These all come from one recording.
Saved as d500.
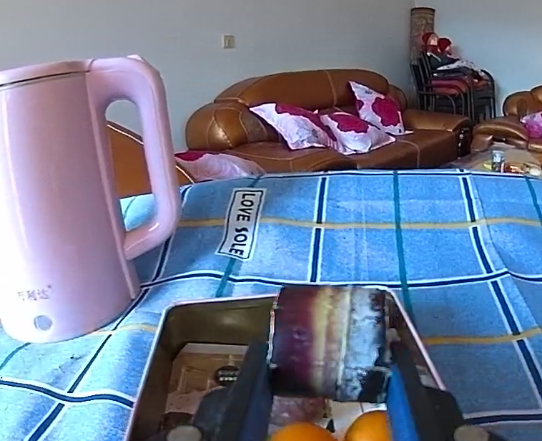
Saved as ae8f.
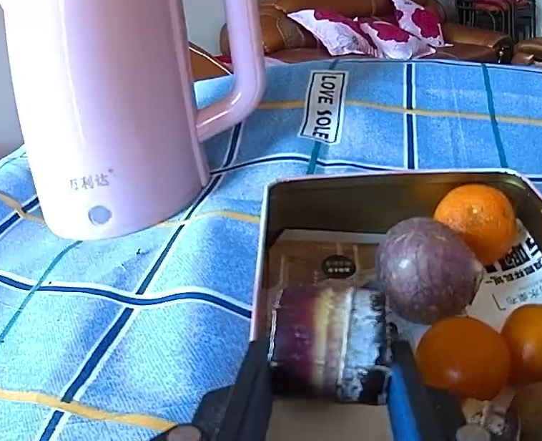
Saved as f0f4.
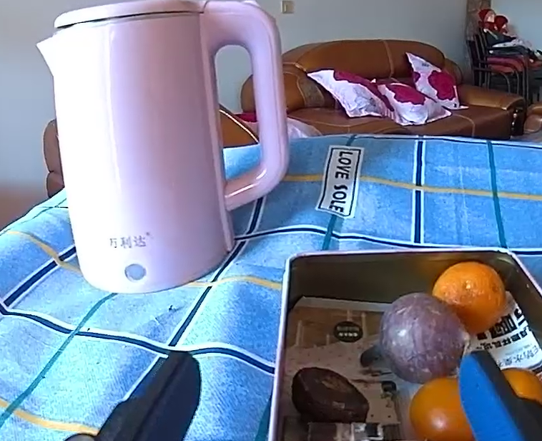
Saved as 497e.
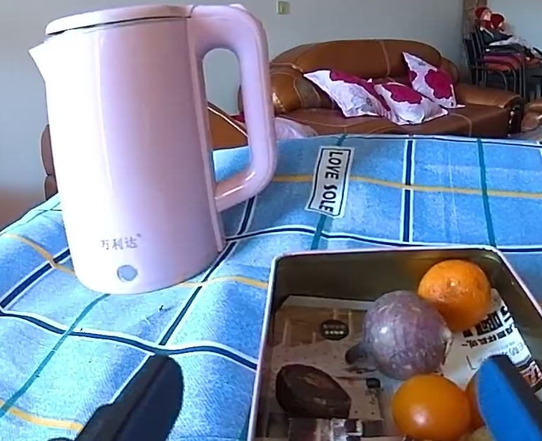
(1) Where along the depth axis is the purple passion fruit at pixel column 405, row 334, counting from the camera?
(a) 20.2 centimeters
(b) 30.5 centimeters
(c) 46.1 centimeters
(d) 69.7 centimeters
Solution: a
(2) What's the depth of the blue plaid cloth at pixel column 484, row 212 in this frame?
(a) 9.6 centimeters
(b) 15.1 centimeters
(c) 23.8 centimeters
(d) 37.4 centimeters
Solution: d
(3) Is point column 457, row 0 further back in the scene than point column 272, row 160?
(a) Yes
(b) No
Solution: a
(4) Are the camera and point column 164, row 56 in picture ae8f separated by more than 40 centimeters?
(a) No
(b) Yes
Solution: a
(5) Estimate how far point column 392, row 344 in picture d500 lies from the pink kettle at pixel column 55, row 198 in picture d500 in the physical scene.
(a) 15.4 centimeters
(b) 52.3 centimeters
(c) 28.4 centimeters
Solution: c
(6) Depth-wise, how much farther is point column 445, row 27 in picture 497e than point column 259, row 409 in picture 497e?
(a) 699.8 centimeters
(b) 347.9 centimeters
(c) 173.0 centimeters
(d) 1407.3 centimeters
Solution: b
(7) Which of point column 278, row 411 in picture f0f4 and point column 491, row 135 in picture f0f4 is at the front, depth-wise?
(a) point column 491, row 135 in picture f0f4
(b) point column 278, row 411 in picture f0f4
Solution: b
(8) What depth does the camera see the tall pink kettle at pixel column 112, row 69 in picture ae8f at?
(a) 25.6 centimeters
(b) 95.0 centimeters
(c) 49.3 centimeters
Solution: a
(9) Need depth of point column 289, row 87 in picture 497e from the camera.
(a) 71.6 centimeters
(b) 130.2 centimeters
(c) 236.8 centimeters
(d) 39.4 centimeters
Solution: c
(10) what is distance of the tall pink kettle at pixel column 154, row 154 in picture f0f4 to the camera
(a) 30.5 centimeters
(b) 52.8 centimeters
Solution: a
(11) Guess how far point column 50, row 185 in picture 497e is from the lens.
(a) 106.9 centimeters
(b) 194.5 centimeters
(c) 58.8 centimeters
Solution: b
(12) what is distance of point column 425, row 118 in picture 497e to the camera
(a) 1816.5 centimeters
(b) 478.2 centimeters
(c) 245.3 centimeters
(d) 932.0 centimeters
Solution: c
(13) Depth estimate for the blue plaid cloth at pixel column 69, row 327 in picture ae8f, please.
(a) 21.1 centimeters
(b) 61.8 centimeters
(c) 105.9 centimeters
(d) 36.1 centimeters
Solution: a
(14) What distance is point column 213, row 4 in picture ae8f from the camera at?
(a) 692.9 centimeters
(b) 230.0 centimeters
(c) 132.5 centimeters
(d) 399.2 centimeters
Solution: b
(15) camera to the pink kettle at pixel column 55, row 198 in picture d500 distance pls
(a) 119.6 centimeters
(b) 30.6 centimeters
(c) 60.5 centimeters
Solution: b
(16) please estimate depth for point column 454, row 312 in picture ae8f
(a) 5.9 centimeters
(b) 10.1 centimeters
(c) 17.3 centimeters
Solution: c
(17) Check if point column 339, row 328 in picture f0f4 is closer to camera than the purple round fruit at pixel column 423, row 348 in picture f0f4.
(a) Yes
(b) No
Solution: b
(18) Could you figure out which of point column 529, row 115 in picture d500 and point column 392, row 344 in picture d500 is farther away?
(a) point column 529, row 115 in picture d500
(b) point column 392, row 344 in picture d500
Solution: a
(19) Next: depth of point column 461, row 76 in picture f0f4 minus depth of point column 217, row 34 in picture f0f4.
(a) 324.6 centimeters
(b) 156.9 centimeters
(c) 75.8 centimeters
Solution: a
